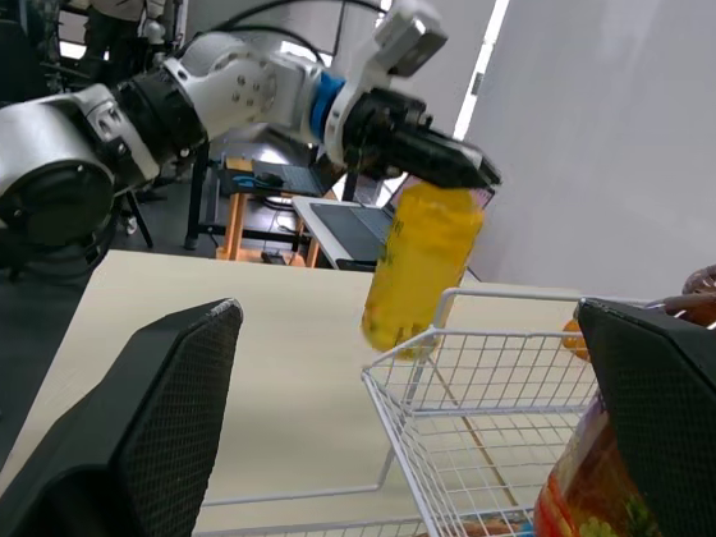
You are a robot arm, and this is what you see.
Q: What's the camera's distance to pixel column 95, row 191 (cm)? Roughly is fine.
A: Looks like 31 centimeters.
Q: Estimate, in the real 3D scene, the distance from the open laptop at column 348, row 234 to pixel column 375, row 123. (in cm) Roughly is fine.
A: It's about 85 centimeters.
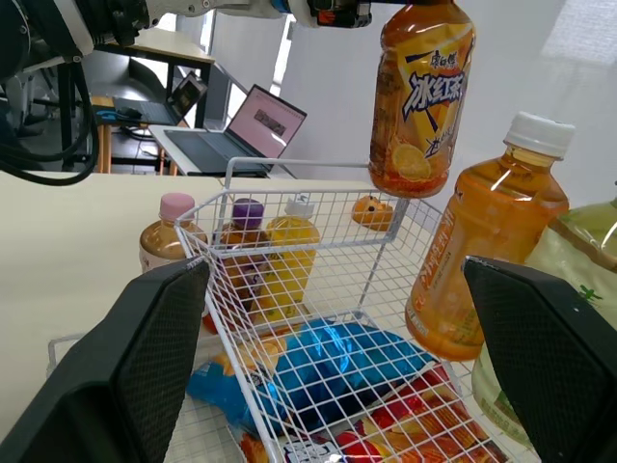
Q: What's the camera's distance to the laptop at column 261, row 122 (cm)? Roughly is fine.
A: Looks like 121 centimeters.
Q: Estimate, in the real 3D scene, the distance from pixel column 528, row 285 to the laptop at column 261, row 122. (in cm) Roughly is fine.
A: It's about 121 centimeters.
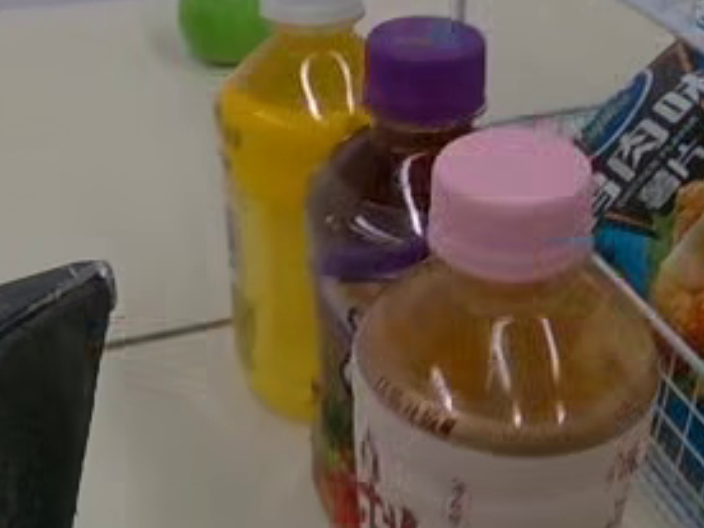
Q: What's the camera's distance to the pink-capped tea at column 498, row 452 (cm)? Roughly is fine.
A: Looks like 19 centimeters.
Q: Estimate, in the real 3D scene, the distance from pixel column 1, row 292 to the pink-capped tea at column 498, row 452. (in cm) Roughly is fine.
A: It's about 12 centimeters.
